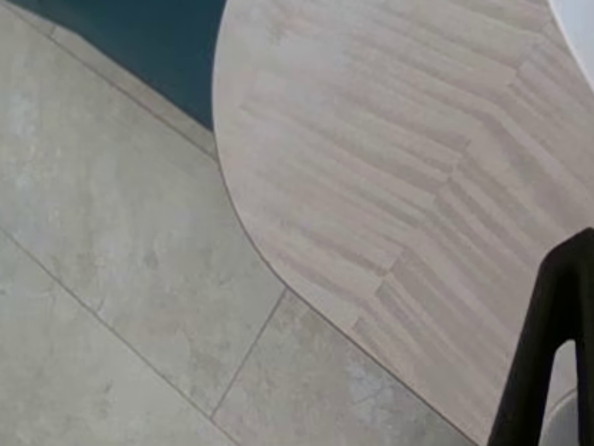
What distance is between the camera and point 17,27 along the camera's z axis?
1.86 metres

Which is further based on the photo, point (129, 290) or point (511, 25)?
point (129, 290)

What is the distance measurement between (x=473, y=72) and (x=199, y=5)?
0.59 m

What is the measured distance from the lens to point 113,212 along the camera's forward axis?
163.5 centimetres

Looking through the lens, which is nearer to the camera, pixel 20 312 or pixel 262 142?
pixel 262 142

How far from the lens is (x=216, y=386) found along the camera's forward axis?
1.44m

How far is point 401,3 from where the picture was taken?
18.38 inches

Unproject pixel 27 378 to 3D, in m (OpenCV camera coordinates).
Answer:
(-0.443, 0.267, 1.682)

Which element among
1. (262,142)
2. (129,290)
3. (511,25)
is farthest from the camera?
(129,290)

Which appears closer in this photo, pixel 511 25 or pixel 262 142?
pixel 511 25

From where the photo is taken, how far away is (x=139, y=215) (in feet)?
5.25

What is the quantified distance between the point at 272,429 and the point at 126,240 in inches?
16.87

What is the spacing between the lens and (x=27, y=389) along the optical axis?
66.05 inches

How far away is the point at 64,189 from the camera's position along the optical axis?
5.613ft

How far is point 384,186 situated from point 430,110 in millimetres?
43

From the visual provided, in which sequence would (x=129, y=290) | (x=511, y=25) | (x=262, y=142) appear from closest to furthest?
(x=511, y=25) < (x=262, y=142) < (x=129, y=290)

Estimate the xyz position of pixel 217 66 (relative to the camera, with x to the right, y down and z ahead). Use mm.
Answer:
(-40, -84, 535)

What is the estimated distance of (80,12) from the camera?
1.09 meters

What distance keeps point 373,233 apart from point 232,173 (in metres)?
0.10

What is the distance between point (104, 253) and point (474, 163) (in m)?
1.27

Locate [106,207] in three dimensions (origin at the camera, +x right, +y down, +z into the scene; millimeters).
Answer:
(-304, -20, 1646)

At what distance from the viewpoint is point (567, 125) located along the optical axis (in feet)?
1.31

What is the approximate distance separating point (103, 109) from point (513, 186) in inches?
53.45
